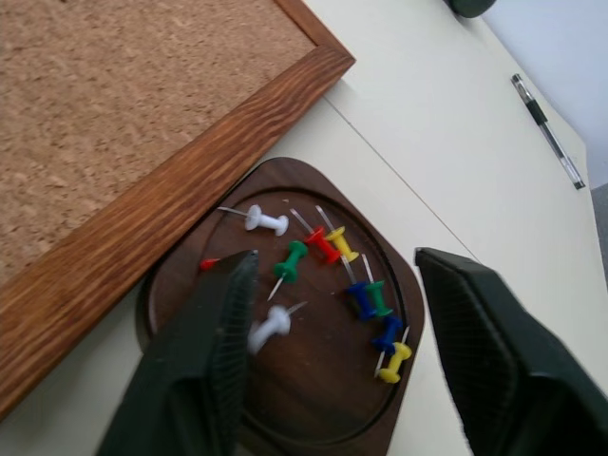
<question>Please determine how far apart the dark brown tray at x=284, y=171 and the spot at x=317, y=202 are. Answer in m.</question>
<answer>Roughly 0.019 m.</answer>
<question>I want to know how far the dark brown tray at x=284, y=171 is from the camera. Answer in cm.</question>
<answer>Roughly 13.9 cm.</answer>
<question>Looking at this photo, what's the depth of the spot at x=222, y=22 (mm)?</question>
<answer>Roughly 152 mm.</answer>
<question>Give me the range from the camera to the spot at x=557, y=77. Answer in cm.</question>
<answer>Roughly 49.8 cm.</answer>
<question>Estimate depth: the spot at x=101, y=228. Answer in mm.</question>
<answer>Roughly 91 mm.</answer>
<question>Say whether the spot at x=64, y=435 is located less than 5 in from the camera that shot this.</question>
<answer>Yes.</answer>
